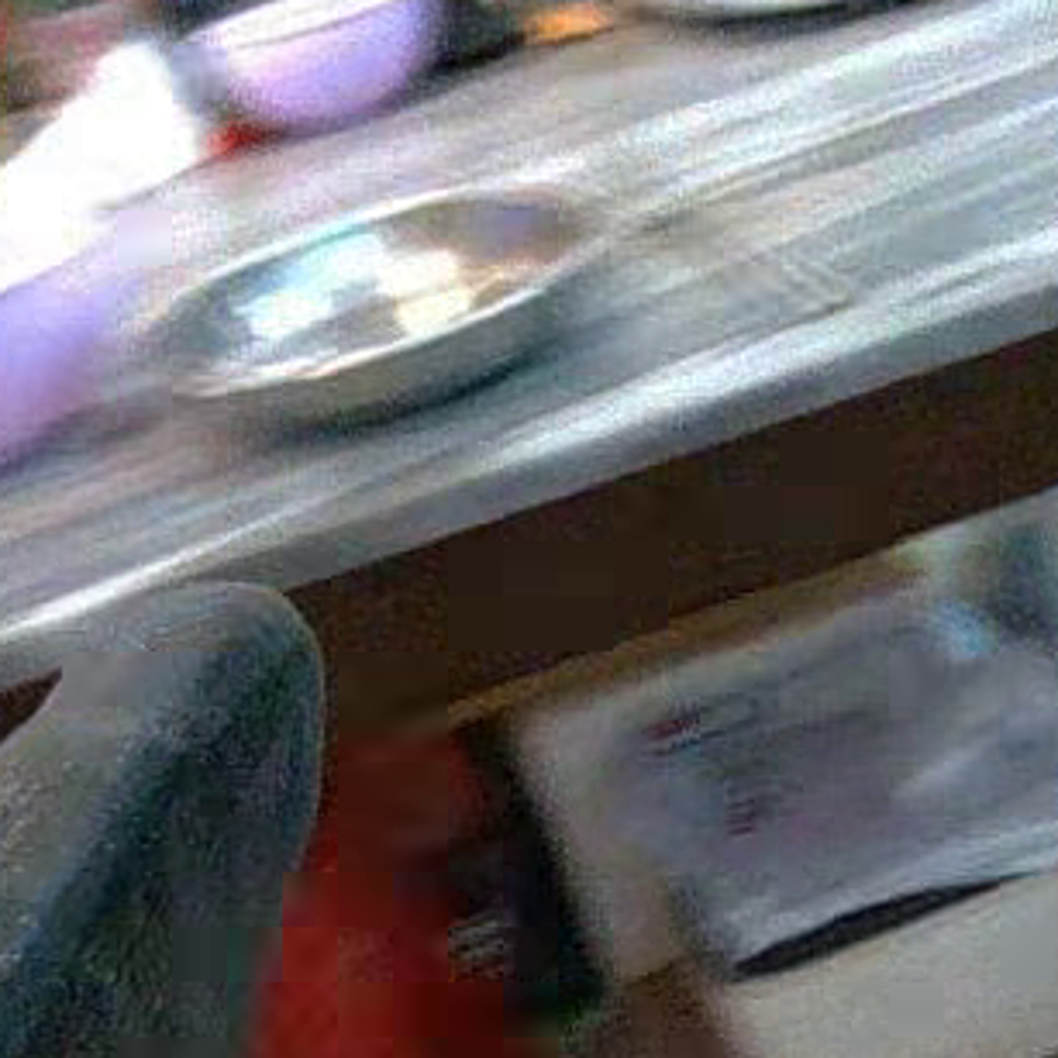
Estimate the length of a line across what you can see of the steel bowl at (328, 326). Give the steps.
Real span: about 14.7 cm
Edge pixels: (178, 371), (598, 247)
Span in pixels = sqrt((598 - 178)^2 + (371 - 247)^2) = 438 px
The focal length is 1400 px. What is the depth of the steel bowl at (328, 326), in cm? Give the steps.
Depth = focal length * real span / span in pixels = 1400 * 14.7 / 438 = 47.0 cm
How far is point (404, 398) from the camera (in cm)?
43.7
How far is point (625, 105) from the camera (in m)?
0.728
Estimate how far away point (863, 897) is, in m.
0.889
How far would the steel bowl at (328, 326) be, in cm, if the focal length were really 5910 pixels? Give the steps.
Depth = focal length * real span / span in pixels = 5910 * 14.7 / 438 = 198.3 cm
